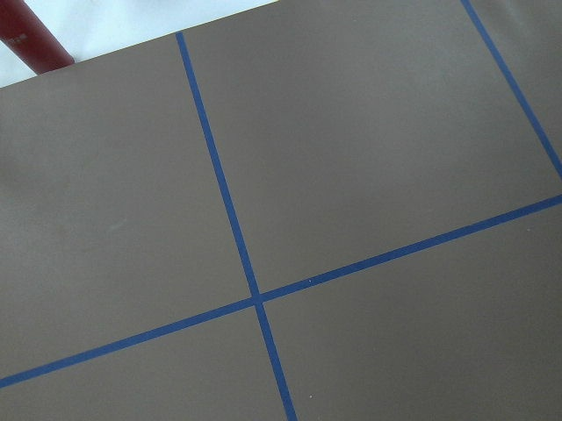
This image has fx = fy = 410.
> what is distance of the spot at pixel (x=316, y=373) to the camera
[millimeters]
453
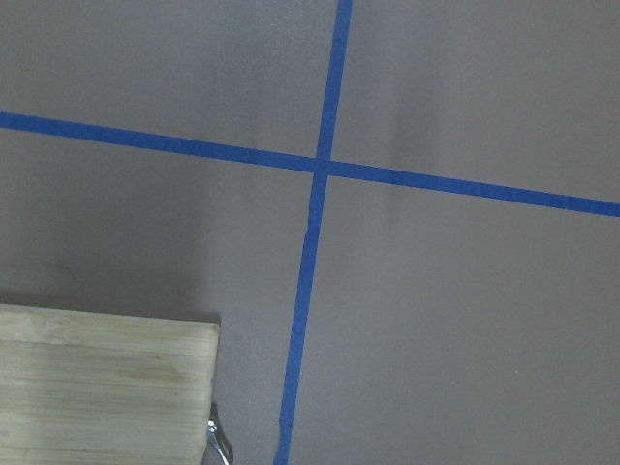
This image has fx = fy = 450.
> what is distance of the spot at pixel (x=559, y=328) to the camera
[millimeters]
337
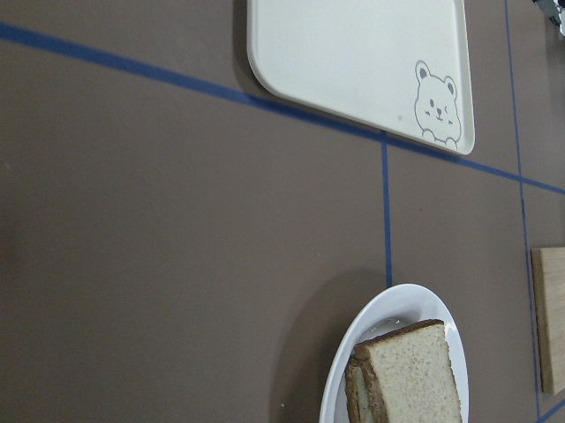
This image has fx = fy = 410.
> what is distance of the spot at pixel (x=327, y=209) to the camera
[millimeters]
367
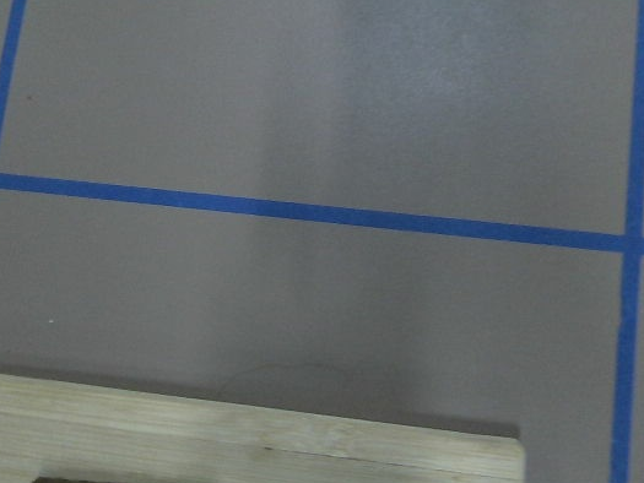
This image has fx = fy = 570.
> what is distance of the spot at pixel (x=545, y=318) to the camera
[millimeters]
324
